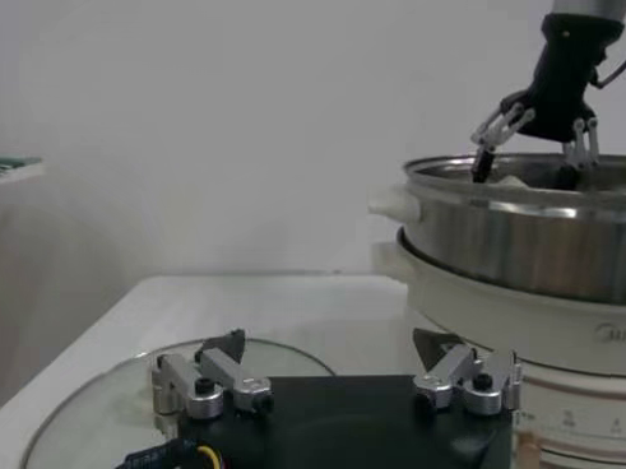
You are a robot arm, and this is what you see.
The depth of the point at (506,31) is 0.64 meters.
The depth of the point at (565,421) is 0.30 meters.
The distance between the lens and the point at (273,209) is 0.73 meters.
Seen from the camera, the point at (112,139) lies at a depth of 0.71 meters.
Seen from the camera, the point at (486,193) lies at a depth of 0.30 meters.
